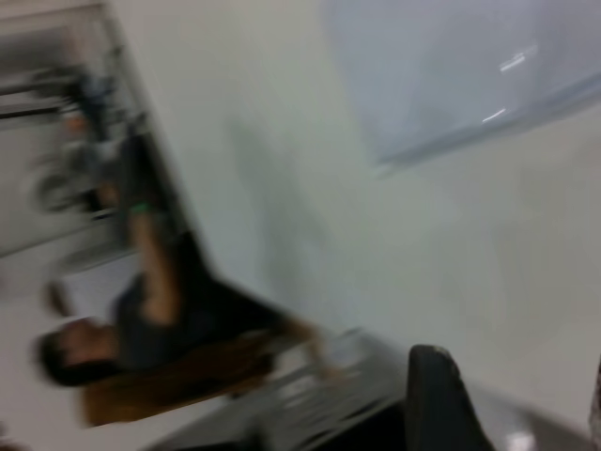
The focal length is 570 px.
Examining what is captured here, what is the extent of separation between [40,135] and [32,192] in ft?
0.787

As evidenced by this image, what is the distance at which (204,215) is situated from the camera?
2.542 ft

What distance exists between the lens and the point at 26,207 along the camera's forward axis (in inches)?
92.77

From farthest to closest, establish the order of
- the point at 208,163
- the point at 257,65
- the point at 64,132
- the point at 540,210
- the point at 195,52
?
the point at 64,132 > the point at 208,163 > the point at 195,52 > the point at 257,65 > the point at 540,210

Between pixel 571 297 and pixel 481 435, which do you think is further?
pixel 571 297

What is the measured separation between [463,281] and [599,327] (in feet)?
0.262

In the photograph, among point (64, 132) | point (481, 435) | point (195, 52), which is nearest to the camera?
point (481, 435)

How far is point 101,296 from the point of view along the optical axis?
81.28 inches

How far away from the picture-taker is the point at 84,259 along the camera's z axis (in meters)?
2.195

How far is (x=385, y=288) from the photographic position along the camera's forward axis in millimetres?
391

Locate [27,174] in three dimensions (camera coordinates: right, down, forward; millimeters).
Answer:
(-1074, -225, 2314)

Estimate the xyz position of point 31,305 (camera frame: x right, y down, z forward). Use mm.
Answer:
(-987, 283, 2156)

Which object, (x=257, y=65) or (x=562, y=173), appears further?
(x=257, y=65)

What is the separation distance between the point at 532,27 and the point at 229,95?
13.29 inches

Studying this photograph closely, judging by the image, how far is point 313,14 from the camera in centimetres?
32.9

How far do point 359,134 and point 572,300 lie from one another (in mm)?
150

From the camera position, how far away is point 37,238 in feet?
7.888

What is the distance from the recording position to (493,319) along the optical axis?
0.980 ft

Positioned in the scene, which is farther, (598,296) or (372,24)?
(372,24)

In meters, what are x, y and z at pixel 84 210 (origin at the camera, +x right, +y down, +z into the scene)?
(-0.893, -0.082, 2.430)

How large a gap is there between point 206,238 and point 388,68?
0.564 metres

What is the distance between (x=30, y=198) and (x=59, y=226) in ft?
0.524

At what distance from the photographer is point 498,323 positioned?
297 mm
